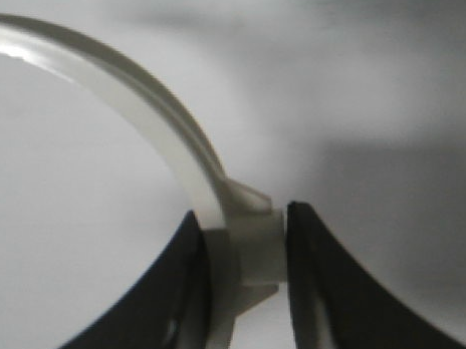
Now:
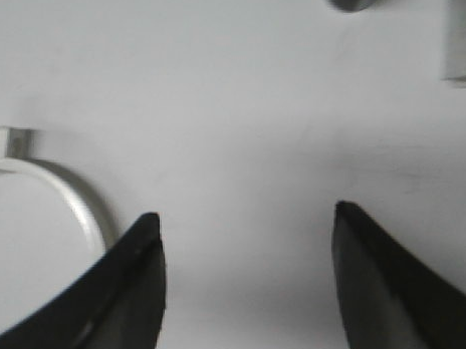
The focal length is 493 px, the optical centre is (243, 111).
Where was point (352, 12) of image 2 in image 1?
out of view
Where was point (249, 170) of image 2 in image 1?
[93, 27]
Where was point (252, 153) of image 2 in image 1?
[93, 2]
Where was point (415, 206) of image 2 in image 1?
[329, 47]
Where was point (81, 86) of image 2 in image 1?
out of view
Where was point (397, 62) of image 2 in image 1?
out of view
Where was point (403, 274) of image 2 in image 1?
on the gripper
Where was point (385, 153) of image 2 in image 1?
out of view
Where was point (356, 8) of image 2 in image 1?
out of view
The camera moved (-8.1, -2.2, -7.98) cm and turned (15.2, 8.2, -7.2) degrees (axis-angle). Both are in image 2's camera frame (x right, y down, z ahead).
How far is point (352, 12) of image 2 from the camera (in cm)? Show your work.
In image 1: out of view, so can't triangulate
Depth ≈ 25.8 cm
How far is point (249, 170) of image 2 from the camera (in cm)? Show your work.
In image 1: (93, 27)
Lens distortion: small
Without the rotation = (93, 27) rotated by (-15.2, -8.2, 7.2) degrees = (19, 134)
Parallax in x = 19 - 249 = -230 px
Pixels from centre = 19 - 243 = -224 px
Depth = (focal length * move right - pixels from centre * move ahead) / parallax = (493 * (-8.1) - (-224) * (-7.98)) / (-230) = (-3993.3 - 1787.52) / (-230) = -5780.82 / (-230) = 25.1 cm
